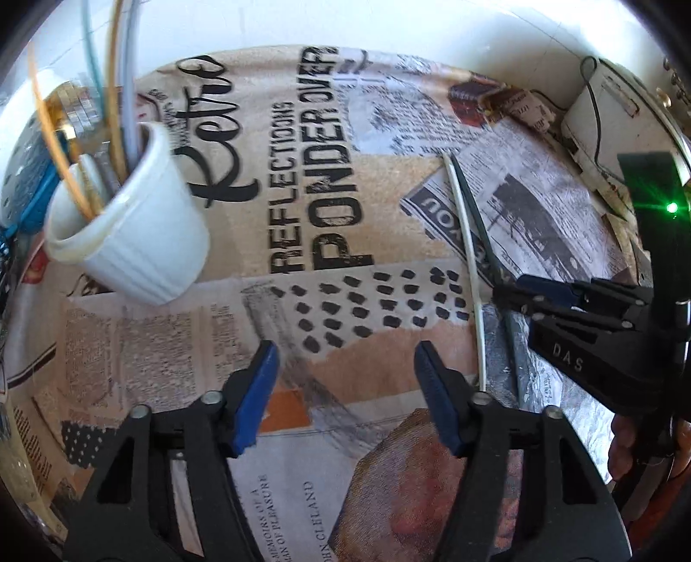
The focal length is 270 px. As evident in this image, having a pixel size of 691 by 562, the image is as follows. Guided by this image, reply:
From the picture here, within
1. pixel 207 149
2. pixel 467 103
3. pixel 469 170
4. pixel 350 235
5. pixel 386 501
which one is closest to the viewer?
pixel 386 501

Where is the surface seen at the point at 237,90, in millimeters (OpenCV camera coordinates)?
(-134, -232, 246)

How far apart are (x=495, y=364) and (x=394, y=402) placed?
79 millimetres

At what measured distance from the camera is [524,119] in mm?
284

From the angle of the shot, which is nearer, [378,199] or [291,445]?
[291,445]

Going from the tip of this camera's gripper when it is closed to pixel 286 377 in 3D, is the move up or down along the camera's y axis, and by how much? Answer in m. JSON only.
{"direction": "down", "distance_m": 0.023}

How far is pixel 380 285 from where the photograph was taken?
0.17 meters

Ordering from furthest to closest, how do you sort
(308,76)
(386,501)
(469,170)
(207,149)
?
(308,76)
(469,170)
(207,149)
(386,501)

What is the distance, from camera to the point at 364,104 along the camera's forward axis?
254 mm

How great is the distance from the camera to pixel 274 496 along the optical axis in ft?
0.37

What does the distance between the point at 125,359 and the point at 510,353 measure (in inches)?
10.93

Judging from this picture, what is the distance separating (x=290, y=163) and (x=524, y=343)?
0.787ft

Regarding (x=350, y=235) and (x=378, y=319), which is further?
(x=350, y=235)

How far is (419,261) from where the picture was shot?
18.3cm

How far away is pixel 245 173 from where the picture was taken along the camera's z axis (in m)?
0.20

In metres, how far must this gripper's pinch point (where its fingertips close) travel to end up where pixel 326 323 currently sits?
0.03

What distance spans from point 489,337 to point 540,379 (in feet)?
0.21

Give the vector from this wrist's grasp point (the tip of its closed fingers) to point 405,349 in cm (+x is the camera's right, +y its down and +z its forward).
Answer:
(3.7, 0.9, 2.8)

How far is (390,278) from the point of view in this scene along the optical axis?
0.17m

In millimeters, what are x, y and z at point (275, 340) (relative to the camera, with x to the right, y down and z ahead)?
(-43, 37, 152)

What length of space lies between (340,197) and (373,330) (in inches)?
4.07

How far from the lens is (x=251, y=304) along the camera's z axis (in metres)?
0.16

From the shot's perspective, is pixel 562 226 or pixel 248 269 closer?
pixel 248 269

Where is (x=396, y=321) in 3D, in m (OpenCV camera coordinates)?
(0.031, 0.027, 0.164)

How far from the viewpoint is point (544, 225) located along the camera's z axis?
0.21 m

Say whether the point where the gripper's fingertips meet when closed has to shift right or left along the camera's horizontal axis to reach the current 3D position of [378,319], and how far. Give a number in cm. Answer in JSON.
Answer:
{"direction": "right", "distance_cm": 2.0}

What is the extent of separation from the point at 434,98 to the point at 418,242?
244 mm
